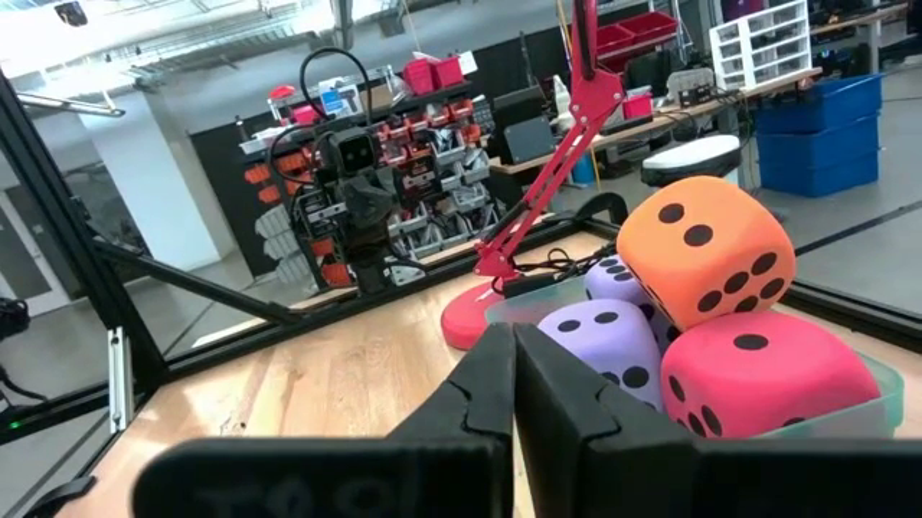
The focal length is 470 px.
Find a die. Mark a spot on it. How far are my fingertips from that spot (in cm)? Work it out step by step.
Where the fingertips would meet: pixel (510, 343), depth ~ 10.9 cm
Die: pixel (706, 249), depth ~ 27.6 cm
Forward = object depth - fingertip depth = 27.6 - 10.9 = 16.7 cm
Right of the fingertips ~ 13.2 cm
Down from the fingertips ~ -2.7 cm
Distance = sqrt(forward**2 + right**2 + down**2) = sqrt(16.7**2 + 13.2**2 + (-2.7)**2) = 21.5 cm
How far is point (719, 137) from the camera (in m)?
2.200
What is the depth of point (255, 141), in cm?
228.5
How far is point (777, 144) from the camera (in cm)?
276.7
